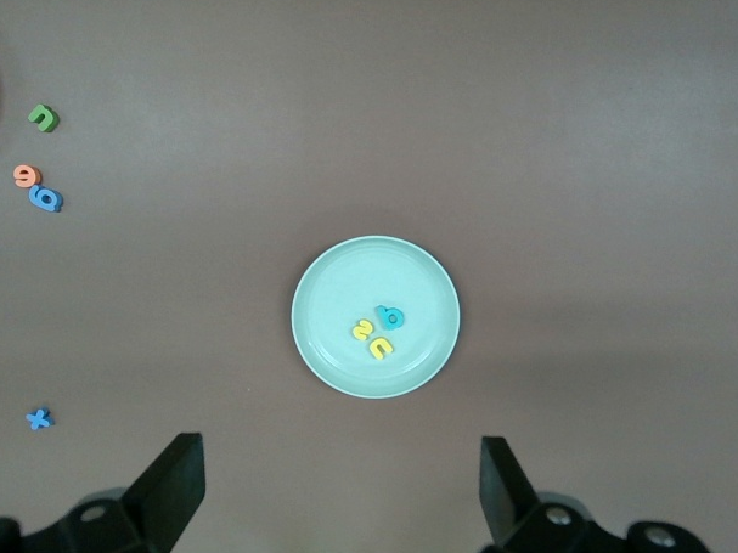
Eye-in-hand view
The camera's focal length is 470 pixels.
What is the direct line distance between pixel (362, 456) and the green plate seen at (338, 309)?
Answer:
~0.201 meters
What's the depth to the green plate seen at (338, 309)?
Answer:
~0.573 meters
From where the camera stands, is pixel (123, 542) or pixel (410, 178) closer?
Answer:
pixel (123, 542)
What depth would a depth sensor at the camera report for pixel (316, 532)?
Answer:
~0.632 meters
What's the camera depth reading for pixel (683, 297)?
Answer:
~0.569 meters
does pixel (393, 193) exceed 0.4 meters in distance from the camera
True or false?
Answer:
true
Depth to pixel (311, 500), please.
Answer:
~0.624 meters
